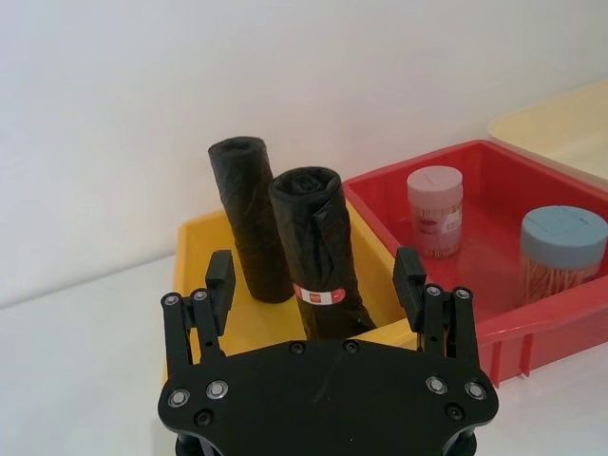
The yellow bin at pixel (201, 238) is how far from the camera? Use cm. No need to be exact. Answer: 41 cm, roughly.
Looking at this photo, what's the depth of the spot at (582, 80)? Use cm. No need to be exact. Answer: Estimated at 53 cm.
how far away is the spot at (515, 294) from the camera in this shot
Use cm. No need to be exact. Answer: The spot at (515, 294) sits about 31 cm away.
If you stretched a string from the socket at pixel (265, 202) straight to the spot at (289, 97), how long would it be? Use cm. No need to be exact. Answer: No socket in view, so I can't say.
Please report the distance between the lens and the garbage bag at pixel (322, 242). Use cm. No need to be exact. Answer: I'd say 20 cm.
